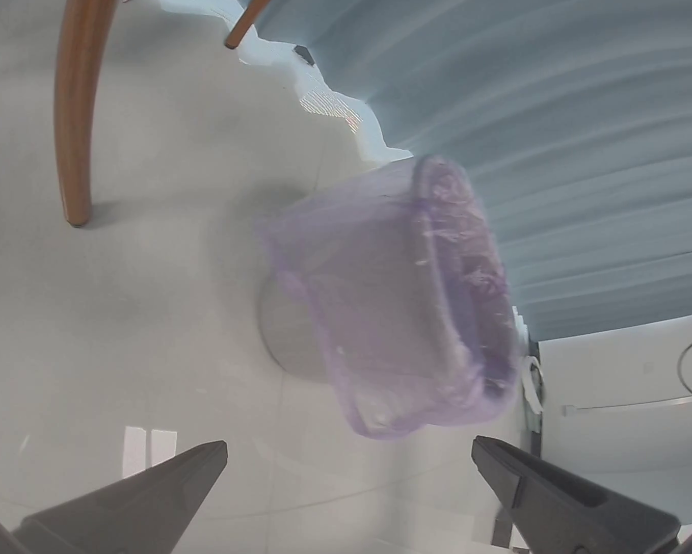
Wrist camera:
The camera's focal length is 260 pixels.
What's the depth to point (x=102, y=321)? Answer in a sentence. From where the picture was taken, point (x=102, y=321) is about 19.3 centimeters away.
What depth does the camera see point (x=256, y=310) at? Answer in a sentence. The camera sees point (x=256, y=310) at a depth of 32.0 centimeters.
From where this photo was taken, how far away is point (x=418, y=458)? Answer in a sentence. From where the picture was taken, point (x=418, y=458) is about 46.7 centimeters away.
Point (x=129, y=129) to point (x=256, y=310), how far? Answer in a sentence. In the real scene, point (x=129, y=129) and point (x=256, y=310) are separated by 28.4 centimeters, point to point.
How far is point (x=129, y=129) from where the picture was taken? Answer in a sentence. From the lens, point (x=129, y=129) is about 25.2 centimeters away.
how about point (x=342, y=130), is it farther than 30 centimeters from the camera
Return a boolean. True
